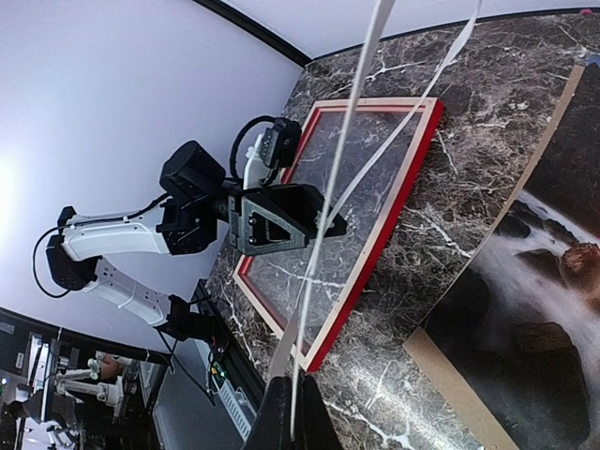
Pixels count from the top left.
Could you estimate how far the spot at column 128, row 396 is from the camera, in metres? 1.203
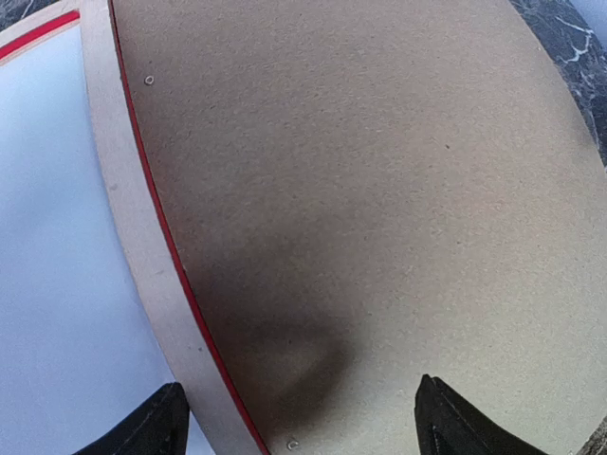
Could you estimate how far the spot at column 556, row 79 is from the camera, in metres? 0.192
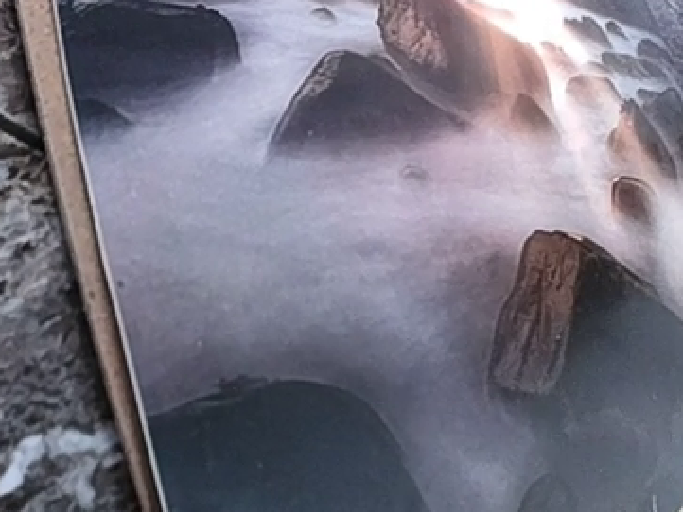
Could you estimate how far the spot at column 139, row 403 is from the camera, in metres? 0.098
